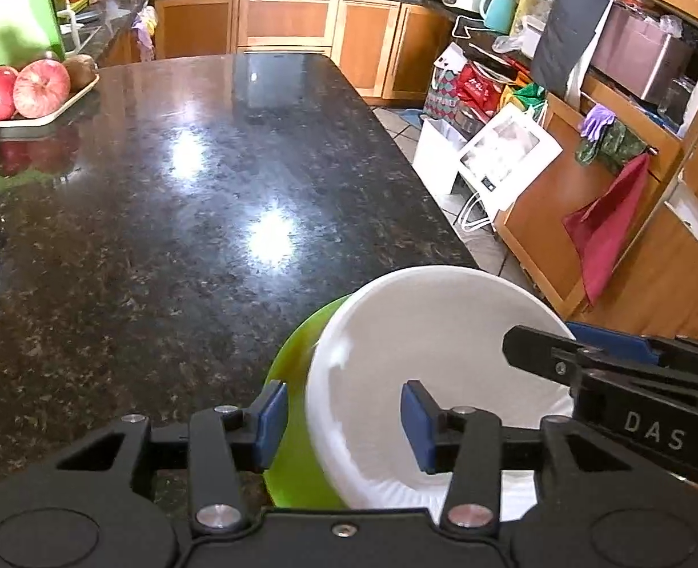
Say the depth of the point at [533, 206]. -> 169.8 cm.
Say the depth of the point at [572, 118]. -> 135.7 cm.
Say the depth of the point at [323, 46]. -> 241.7 cm.
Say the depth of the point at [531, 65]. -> 145.5 cm.
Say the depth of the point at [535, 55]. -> 140.0 cm.
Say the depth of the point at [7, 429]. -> 19.2 cm.
